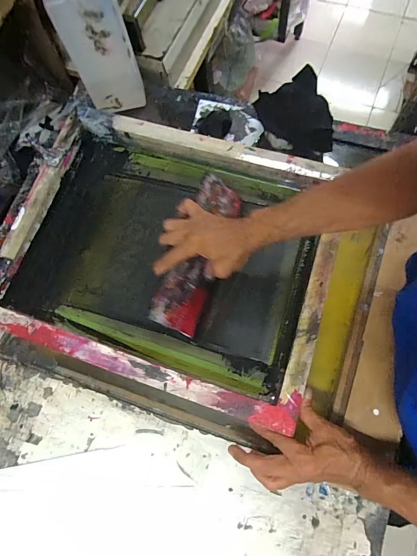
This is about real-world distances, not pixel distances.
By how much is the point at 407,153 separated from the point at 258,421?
36.7cm

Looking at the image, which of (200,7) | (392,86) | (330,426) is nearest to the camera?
(330,426)

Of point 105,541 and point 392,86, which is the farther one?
point 392,86

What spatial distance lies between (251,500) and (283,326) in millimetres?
244

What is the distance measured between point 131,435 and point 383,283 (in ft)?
1.46

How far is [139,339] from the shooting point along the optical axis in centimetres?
49.3

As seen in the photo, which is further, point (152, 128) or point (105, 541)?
point (152, 128)

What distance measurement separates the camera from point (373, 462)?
0.37 m

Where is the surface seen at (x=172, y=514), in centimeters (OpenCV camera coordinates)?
(-4.9, 32.7, 43.1)

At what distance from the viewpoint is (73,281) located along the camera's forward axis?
534 mm

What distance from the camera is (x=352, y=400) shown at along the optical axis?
45.1 centimetres

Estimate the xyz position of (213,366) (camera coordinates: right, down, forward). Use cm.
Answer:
(0.9, 13.3, 47.3)

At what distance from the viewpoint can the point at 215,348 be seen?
1.580ft

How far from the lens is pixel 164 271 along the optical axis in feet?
1.48

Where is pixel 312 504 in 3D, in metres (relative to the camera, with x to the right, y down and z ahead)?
(0.141, 0.307, 0.418)

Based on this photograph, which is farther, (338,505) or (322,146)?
(322,146)

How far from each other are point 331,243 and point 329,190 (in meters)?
0.10

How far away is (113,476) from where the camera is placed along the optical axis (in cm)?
44.9

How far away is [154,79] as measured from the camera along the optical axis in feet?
2.15

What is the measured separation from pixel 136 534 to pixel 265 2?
1794 millimetres

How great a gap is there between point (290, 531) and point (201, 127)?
0.65 m

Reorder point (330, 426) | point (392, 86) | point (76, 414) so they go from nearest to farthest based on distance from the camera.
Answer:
point (330, 426) < point (76, 414) < point (392, 86)

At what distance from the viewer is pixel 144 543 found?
425 millimetres
